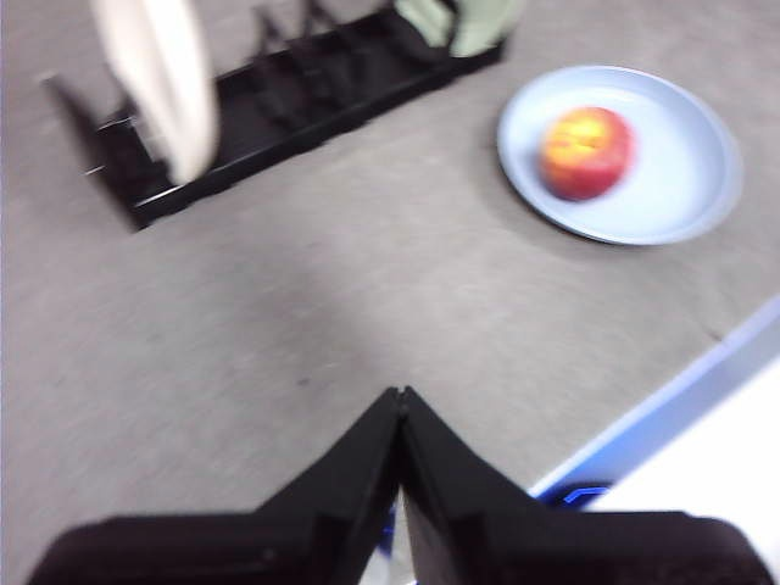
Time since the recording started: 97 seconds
How far is the apple at [586, 151] from me, looking through this camera? Answer in metres. A rough figure will do. Number only.
Answer:
0.44
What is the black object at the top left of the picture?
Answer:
A black rack
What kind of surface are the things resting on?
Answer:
A plain grey-brown surface
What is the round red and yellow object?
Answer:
An apple
How wide must the gripper open to fit around the apple at [586, 151]? Answer in metres. A rough figure will do. Number only.
Answer:
0.07
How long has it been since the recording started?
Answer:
It has been 97 seconds since the recording started.
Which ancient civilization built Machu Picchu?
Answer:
The Inca
